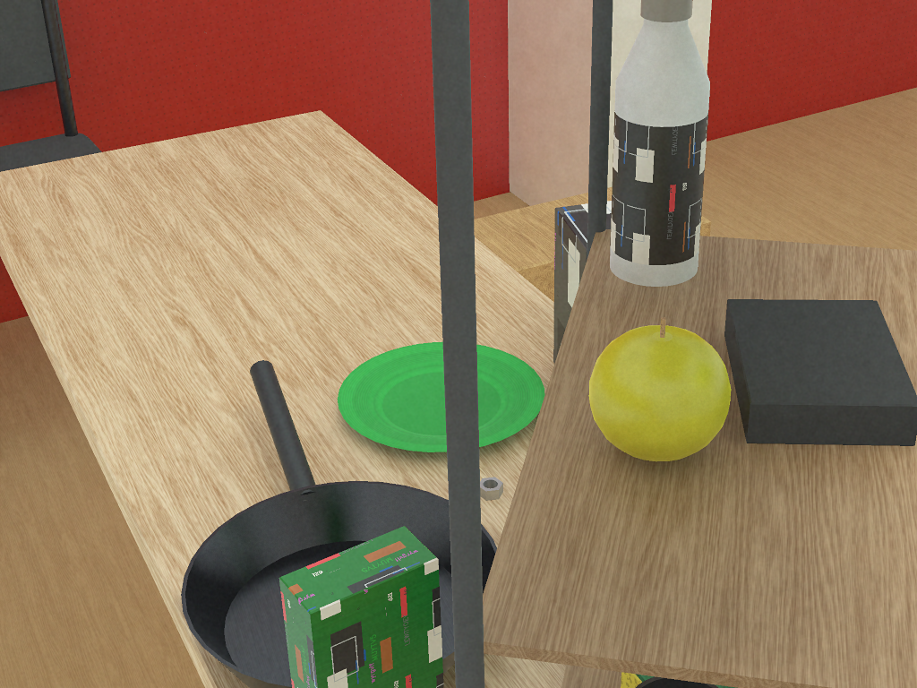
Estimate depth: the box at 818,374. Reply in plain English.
Depth: 28.0 inches.
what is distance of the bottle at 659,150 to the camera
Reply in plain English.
31.9 inches, roughly.
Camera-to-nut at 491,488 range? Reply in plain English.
I'd say 45.9 inches.
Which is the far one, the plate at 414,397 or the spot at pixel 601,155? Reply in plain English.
Looks like the plate at 414,397.
